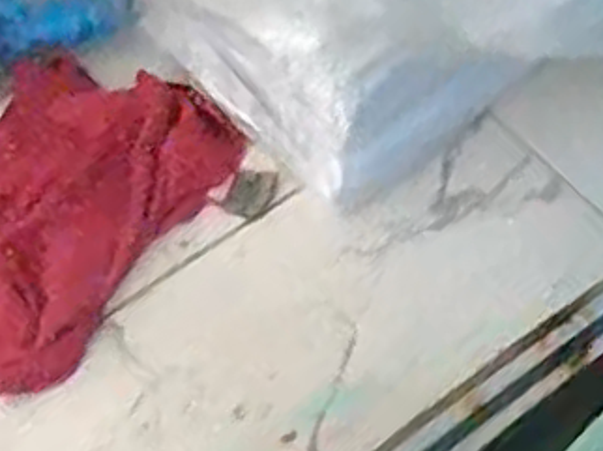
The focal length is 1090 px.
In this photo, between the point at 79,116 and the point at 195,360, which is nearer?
the point at 195,360

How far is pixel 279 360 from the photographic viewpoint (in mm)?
704

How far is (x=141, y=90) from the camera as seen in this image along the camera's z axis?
813mm

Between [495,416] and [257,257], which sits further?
[257,257]

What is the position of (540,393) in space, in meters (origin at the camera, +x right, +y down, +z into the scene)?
(0.153, 0.108, 0.682)

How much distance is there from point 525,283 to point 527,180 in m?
0.087

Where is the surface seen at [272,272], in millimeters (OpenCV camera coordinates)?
(-19, 32, 743)

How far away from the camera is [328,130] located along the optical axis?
2.284 ft

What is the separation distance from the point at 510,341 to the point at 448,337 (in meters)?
0.040

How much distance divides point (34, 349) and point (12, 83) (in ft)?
0.731

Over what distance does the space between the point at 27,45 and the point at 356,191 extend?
278mm

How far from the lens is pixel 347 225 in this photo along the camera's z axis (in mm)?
750

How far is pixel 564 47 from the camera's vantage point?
65.1 centimetres

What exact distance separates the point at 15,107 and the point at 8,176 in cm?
6.2

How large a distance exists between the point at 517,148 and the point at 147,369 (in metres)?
0.300

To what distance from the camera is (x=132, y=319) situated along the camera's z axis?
0.741 meters

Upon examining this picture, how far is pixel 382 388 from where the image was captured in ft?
2.232

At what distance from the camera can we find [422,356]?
69.0 cm

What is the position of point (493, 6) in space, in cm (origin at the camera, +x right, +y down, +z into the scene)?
(10.8, -12.4, 60.8)

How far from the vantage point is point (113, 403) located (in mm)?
708

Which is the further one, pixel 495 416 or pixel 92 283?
pixel 92 283
